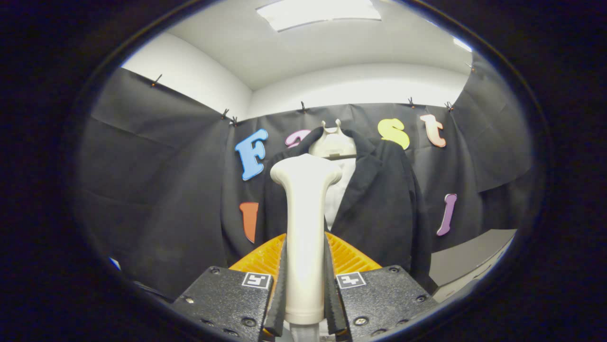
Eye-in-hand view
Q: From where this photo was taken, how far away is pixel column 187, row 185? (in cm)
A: Maybe 57.0 centimeters.
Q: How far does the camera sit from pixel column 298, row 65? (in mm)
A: 1234 millimeters, roughly.
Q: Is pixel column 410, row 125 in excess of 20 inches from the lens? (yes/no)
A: yes
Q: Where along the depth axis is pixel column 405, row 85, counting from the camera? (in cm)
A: Somewhere near 84.7 centimeters.
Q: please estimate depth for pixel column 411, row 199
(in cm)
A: The camera is 31.2 centimeters from pixel column 411, row 199.
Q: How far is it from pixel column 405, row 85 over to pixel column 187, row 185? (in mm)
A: I'd say 1688 millimeters.
